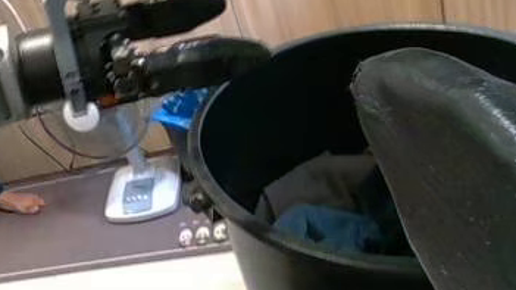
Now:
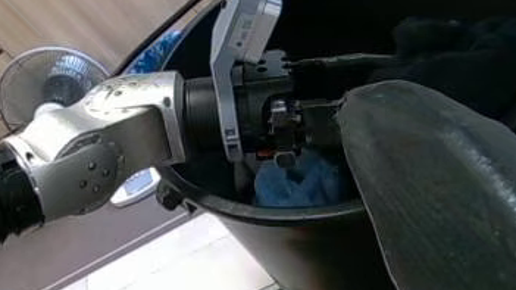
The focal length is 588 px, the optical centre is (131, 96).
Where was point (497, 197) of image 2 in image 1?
on the gripper
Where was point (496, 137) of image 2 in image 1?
on the gripper
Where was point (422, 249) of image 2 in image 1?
on the gripper
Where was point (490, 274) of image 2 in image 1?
on the gripper
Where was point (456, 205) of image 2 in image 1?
on the gripper
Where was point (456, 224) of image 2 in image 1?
on the gripper
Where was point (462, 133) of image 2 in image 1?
on the gripper
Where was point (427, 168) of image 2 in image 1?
on the gripper
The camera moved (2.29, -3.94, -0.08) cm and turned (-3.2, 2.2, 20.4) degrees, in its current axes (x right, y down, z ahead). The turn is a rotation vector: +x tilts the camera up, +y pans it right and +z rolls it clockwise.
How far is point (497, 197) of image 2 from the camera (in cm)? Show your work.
Same point in image 1: it moves with the camera, so can't triangulate
Depth by eye ~ 6.3 cm
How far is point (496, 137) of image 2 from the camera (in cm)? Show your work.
Same point in image 1: it moves with the camera, so can't triangulate
Depth by eye ~ 7.0 cm
